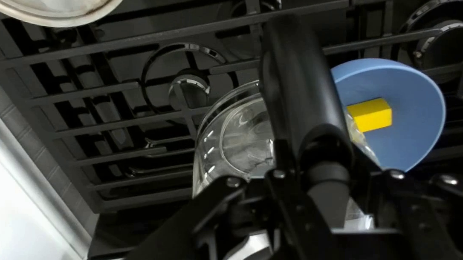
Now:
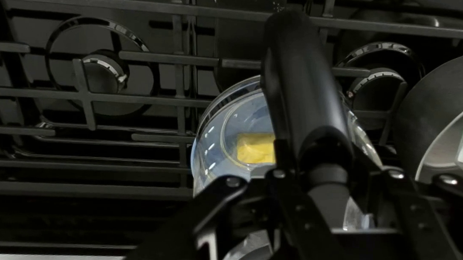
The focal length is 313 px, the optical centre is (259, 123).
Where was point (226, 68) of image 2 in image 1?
hidden
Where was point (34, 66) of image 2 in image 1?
[133, 95]
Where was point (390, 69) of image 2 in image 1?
[456, 20]
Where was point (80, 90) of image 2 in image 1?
[182, 108]
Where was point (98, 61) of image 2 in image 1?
[187, 80]
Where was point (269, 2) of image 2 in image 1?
out of view
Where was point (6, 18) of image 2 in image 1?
[106, 60]
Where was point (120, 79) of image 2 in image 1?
[206, 91]
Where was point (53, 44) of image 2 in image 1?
[147, 73]
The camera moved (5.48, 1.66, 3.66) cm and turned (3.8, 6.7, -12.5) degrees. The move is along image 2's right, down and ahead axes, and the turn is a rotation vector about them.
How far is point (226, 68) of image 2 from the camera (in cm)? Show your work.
Match in image 1: hidden, so can't triangulate
Depth by eye: about 34.5 cm
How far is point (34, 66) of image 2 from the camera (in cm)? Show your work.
Match in image 1: (133, 95)
Lens distortion: small
Without the rotation = (133, 95) rotated by (-3.8, -6.7, 12.5) degrees = (97, 83)
Shift in x = 97 - 34 = 63 px
Pixels from centre = 97 - 259 = -162 px
Depth = (focal length * move right - pixels from centre * move ahead) / shift = (313 * 5.48 - (-162) * 3.66) / 63 = (1715.24 - (-592.92)) / 63 = 2308.16 / 63 = 36.6 cm
